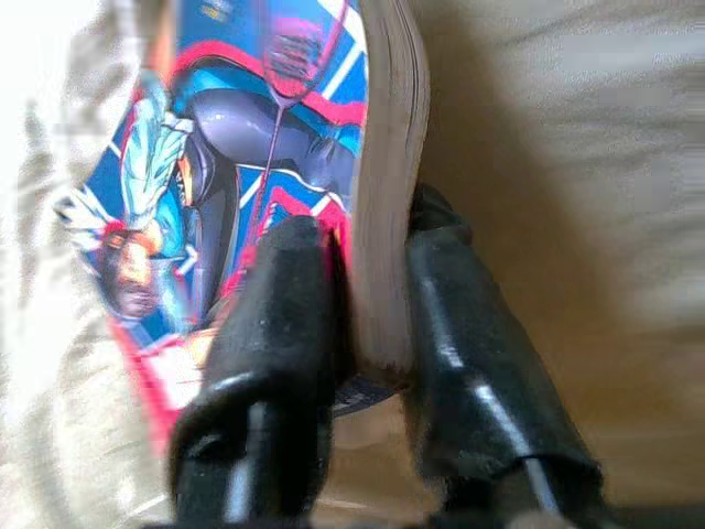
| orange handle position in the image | Not visible. |
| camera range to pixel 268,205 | 140 millimeters. |
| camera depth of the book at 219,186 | 161 millimeters. |
